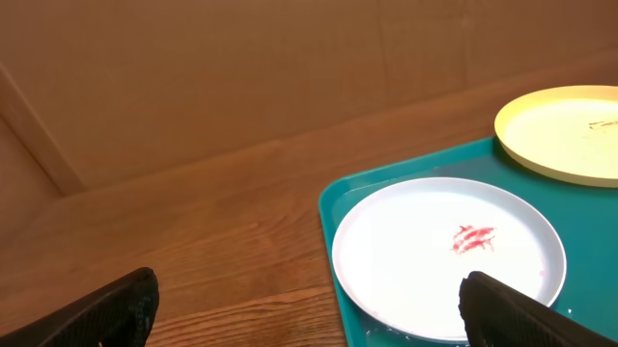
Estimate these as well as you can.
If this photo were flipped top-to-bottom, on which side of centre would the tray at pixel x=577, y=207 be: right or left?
right
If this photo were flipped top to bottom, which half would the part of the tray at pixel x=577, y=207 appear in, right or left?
right
